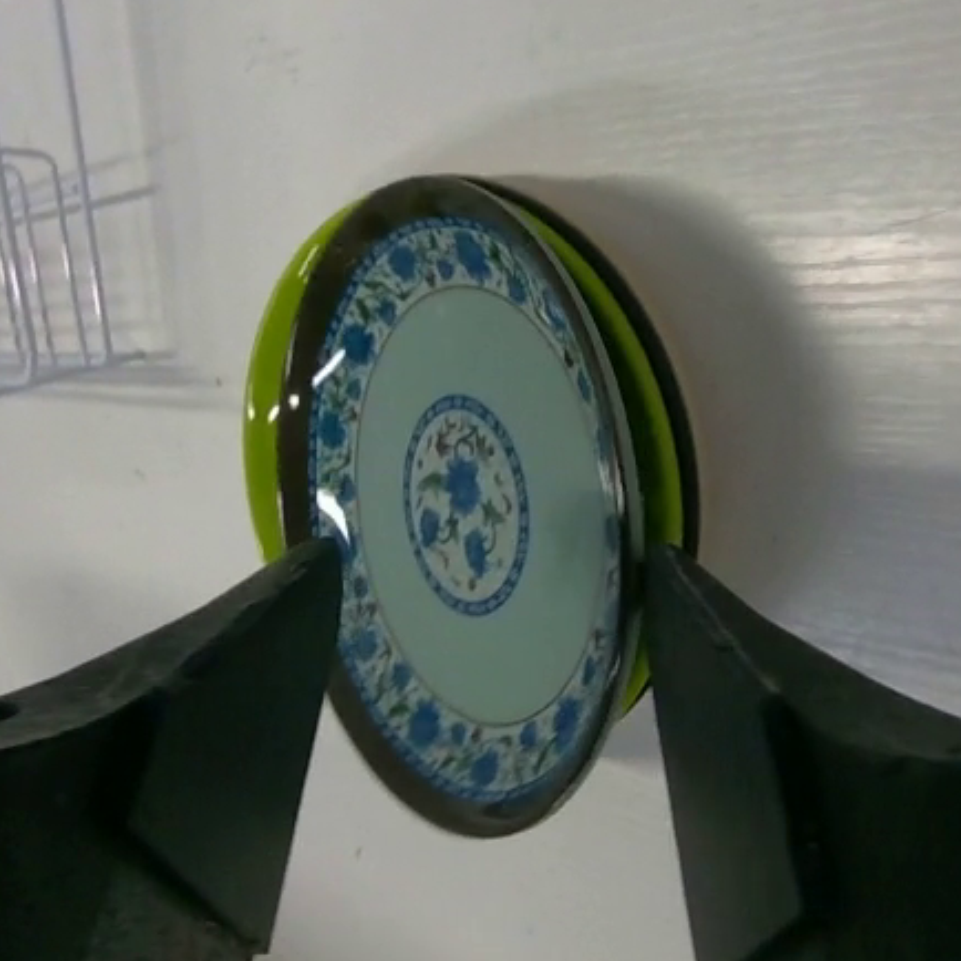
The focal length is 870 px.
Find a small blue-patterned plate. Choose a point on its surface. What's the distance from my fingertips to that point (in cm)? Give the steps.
Where the fingertips would meet: at (488, 561), depth: about 14.9 cm
Small blue-patterned plate: at (455, 439), depth: about 19.4 cm
Forward = object depth - fingertip depth = 19.4 - 14.9 = 4.5 cm
Right of the fingertips: about -0.9 cm
Down from the fingertips: about -2.1 cm
Distance = sqrt(forward^2 + right^2 + down^2) = sqrt(4.5^2 + (-0.9)^2 + (-2.1)^2) = 5.0 cm
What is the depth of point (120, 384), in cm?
36.4
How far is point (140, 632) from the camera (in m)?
0.39
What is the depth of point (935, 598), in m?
0.17
